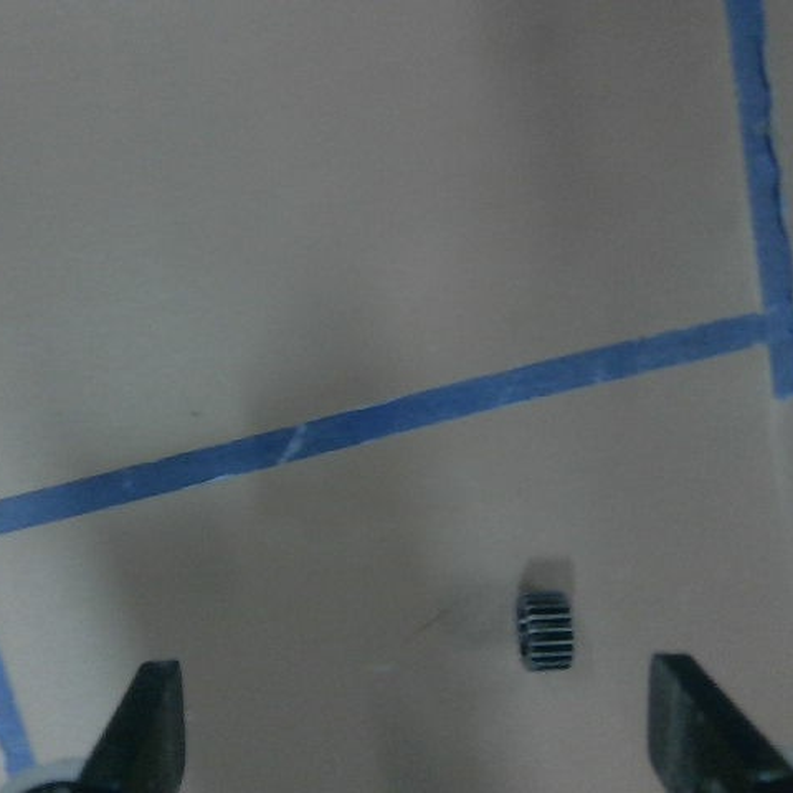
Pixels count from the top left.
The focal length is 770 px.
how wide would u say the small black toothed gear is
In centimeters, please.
1.5 cm
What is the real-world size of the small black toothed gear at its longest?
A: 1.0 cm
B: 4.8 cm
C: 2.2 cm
C
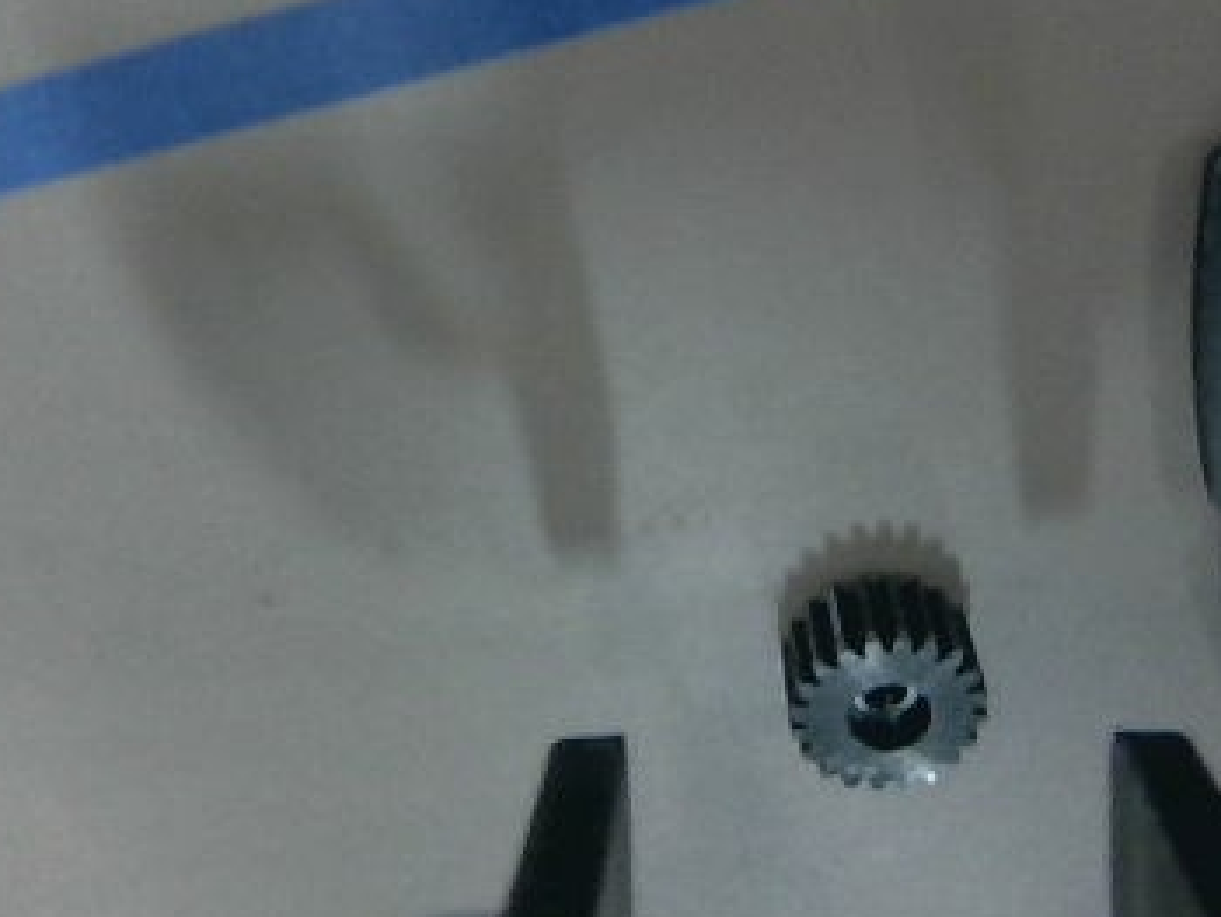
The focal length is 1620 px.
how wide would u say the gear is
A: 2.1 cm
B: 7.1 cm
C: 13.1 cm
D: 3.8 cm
A
